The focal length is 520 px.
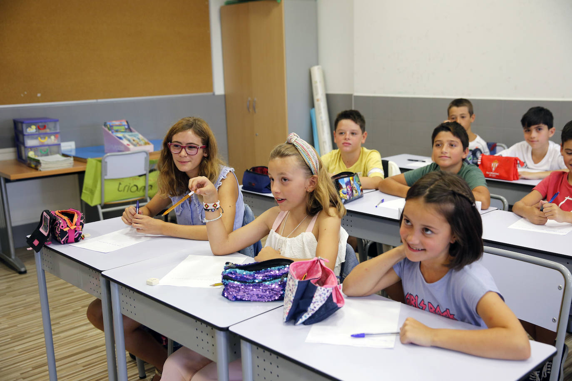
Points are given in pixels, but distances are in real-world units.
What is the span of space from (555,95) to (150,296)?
12.3ft

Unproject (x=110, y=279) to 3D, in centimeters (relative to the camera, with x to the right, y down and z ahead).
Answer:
(-64, 32, 189)

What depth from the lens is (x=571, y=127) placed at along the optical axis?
249 centimetres

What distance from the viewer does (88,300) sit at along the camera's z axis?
348 centimetres

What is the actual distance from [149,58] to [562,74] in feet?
12.9

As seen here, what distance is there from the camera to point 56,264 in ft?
7.43

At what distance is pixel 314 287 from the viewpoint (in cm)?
143

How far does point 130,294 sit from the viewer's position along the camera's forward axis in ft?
6.03

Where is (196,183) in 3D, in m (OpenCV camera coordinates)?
(-0.35, -0.03, 2.04)

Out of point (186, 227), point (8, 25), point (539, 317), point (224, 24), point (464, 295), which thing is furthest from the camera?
point (224, 24)

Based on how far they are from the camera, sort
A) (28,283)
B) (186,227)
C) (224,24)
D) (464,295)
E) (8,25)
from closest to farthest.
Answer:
(464,295) < (186,227) < (28,283) < (8,25) < (224,24)

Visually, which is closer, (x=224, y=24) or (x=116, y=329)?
(x=116, y=329)

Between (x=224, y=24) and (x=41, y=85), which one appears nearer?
(x=41, y=85)

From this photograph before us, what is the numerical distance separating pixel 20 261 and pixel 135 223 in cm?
232

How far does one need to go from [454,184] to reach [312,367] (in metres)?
0.61

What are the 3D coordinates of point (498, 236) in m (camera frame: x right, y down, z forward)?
(0.92, 0.20, 2.26)

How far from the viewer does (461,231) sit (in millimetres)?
1390

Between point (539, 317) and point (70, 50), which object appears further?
point (70, 50)

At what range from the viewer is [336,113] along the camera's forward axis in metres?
5.97

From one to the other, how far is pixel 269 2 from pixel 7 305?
3.91m

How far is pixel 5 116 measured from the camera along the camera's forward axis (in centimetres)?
460

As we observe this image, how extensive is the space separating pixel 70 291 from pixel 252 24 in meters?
3.58

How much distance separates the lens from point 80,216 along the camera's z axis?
234 centimetres
